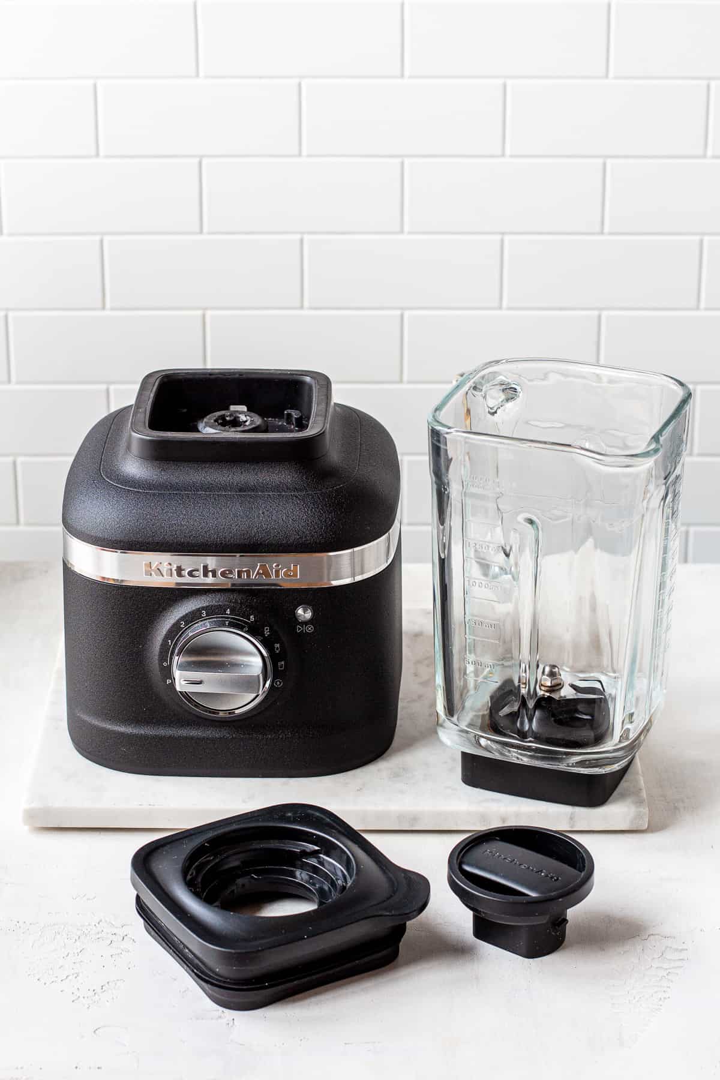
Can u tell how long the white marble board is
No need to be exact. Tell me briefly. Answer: Around 35 centimetres, longest side.
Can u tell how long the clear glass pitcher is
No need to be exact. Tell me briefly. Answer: Around 25 centimetres, longest side.
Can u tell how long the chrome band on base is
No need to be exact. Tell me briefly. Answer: Around 18 centimetres, longest side.
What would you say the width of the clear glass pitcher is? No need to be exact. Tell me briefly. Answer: Around 14 centimetres, I'd say.
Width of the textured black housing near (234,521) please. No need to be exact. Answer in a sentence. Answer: That'd be about 20 centimetres.
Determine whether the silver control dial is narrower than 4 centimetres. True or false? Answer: False
